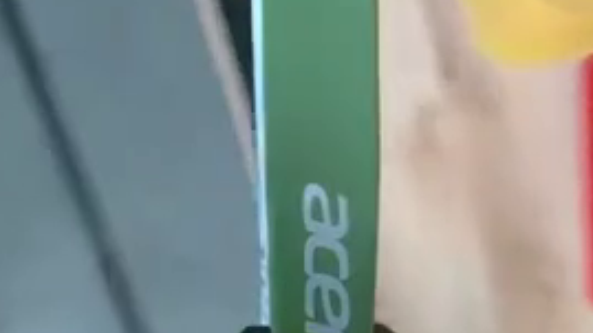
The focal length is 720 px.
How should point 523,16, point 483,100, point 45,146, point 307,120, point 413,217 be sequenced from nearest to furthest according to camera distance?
point 307,120, point 523,16, point 483,100, point 413,217, point 45,146

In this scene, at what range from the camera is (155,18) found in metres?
1.622

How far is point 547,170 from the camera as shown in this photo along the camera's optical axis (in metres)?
0.360

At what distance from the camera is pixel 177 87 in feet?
5.433

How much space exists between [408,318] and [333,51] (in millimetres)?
366

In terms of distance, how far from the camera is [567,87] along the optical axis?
0.342 m

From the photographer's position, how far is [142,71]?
5.576 feet

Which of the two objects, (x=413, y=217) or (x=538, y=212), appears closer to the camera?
(x=538, y=212)

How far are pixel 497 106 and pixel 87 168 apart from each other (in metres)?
1.706

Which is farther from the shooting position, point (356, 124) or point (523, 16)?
point (523, 16)

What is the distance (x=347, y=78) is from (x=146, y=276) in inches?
76.45

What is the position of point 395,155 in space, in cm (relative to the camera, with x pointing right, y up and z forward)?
(5.4, 0.5, 40.3)

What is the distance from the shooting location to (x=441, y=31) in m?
0.366

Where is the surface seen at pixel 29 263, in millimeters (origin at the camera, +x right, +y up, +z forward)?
(-867, -315, 2256)

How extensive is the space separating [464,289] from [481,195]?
2.35 inches

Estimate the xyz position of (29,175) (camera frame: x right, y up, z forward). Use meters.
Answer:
(-0.793, -0.027, 2.085)

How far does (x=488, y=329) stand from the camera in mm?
408

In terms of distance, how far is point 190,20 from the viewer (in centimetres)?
157.0

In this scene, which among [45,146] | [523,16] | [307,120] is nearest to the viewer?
[307,120]

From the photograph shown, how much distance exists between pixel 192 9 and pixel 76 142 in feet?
1.933

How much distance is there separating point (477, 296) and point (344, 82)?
339mm

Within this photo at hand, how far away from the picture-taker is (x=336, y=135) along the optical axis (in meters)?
0.090
